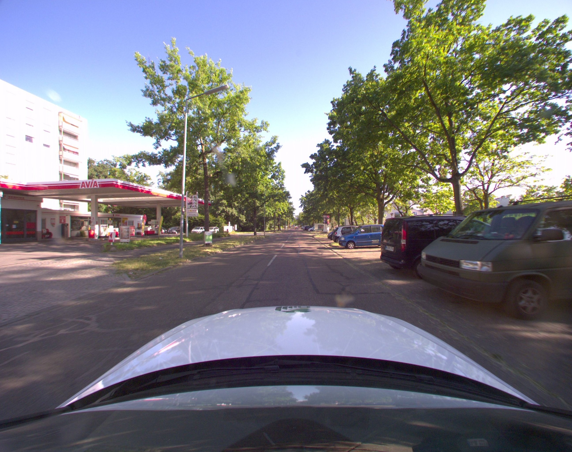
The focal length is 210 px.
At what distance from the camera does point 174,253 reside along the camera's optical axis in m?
12.6

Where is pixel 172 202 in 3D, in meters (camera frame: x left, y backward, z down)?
(16.34, -29.62, -3.01)

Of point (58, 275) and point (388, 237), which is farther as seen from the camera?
point (58, 275)

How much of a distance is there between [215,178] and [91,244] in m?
12.8

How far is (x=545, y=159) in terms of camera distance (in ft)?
56.5

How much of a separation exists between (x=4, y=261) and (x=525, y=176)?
111 feet

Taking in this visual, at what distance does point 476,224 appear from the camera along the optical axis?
4375mm

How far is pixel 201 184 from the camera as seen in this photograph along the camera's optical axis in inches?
763

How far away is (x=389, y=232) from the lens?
6.81 m

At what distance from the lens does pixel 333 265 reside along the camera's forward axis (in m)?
8.27

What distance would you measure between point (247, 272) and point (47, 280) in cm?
637

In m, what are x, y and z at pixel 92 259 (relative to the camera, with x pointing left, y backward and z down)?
(9.97, -10.78, 1.75)

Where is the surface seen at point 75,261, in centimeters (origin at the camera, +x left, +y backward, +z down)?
(1027, -1024, 172)

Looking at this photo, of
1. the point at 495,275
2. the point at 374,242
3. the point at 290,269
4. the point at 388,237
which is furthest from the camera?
the point at 374,242

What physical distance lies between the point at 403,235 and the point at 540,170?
64.7 feet

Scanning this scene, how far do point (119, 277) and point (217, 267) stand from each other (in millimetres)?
3257

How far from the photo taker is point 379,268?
301 inches

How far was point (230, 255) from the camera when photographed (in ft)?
40.6

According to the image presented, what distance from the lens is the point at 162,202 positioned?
29.2 metres

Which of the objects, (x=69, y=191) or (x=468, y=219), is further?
(x=69, y=191)

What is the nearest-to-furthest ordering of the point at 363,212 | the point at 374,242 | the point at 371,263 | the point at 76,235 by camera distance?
1. the point at 371,263
2. the point at 374,242
3. the point at 76,235
4. the point at 363,212

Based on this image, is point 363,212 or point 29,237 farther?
point 363,212

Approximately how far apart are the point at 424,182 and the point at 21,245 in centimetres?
4046
